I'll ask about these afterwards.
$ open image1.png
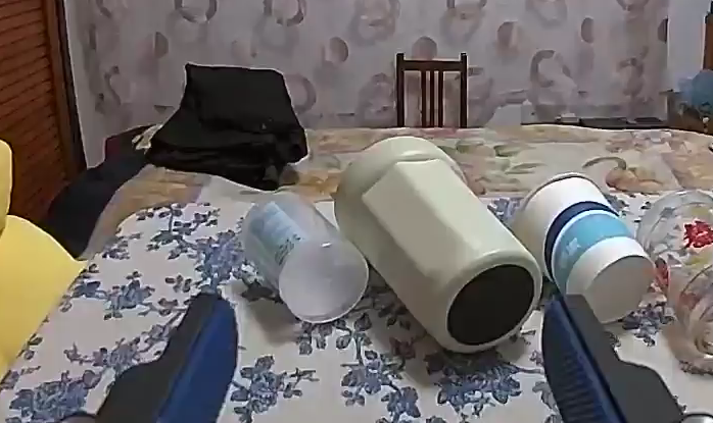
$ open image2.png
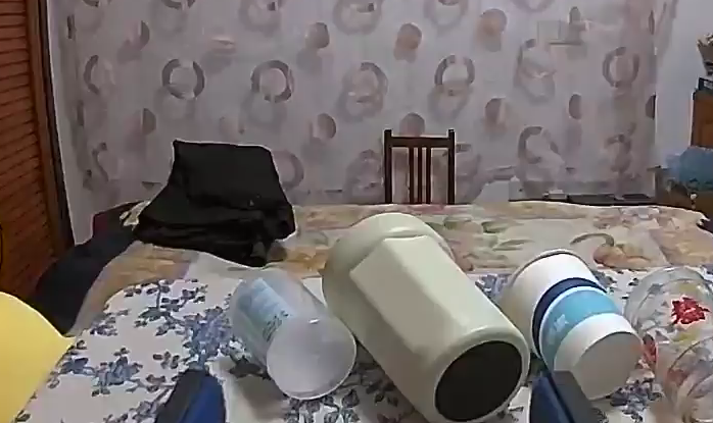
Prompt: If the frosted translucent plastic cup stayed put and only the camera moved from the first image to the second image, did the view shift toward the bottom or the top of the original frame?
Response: the top

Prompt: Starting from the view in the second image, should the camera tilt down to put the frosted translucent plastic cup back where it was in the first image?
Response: yes

